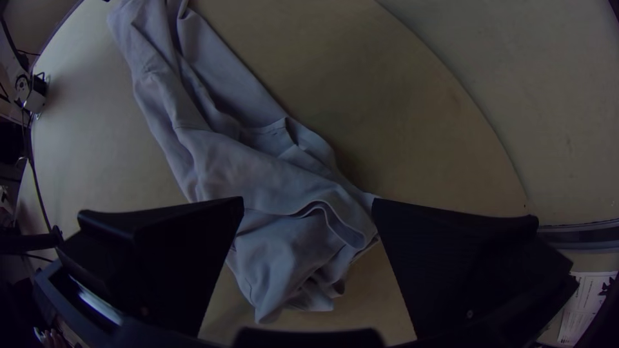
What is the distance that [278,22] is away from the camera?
10.97 inches

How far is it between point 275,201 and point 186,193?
0.294ft

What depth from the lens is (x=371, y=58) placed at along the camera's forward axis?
28.3 centimetres

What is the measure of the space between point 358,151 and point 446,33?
0.255 m

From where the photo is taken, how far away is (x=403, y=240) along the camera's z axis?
0.077 meters

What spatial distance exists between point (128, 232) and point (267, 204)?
6.26 inches

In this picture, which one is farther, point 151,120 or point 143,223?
point 151,120

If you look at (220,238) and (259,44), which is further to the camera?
(259,44)

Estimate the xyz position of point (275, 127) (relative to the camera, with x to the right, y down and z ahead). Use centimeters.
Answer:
(-3.6, -2.1, 23.7)

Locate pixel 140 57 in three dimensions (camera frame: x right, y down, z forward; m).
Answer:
(-0.211, -0.113, 0.202)

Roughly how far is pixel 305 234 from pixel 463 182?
250 mm

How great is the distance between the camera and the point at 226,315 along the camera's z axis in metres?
0.200

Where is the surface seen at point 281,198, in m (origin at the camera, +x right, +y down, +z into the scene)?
(-0.024, 0.045, 0.191)

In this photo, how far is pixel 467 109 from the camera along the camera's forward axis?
292 mm

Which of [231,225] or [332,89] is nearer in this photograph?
[231,225]

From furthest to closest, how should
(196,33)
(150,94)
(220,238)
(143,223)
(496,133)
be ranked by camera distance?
1. (496,133)
2. (196,33)
3. (150,94)
4. (220,238)
5. (143,223)

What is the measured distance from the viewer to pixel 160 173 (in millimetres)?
224

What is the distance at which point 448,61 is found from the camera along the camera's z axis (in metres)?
0.306

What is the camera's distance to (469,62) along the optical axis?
27.7 centimetres

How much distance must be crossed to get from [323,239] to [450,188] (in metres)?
0.204

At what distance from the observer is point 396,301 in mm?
224

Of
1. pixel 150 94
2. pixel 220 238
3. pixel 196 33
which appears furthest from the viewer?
pixel 196 33

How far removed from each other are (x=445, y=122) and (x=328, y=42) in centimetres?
20.4
